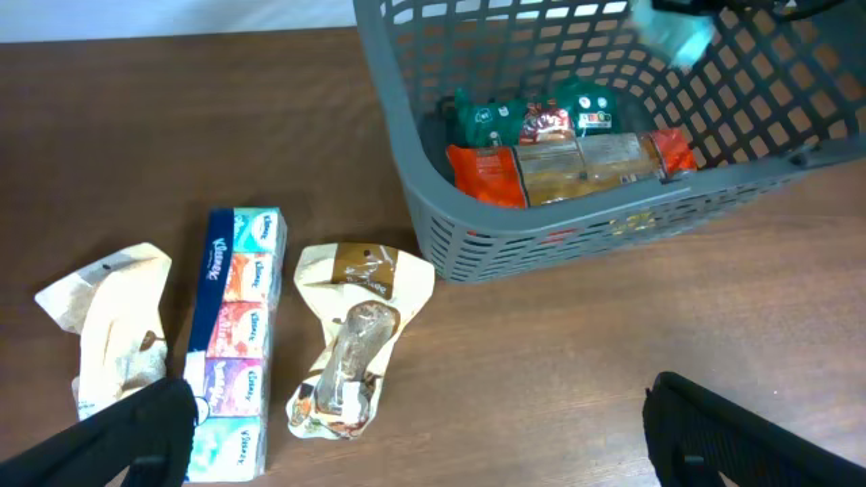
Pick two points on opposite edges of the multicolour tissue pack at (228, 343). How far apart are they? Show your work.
Actual size ≈ 7.6 cm
Opposite edges: (189, 340), (271, 348)
Apparent size = √((271 - 189)² + (348 - 340)²) = 82 px
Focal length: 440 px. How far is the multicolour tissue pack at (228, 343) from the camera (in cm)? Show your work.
Distance from the camera = focal length × actual size / apparent size = 440 × 7.6 / 82 = 40.8 cm
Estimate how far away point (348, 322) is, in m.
0.45
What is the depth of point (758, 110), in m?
0.47
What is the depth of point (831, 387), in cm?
52.1
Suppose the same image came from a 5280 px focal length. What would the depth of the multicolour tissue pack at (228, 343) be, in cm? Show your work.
Distance from the camera = focal length × actual size / apparent size = 5280 × 7.6 / 82 = 489.4 cm
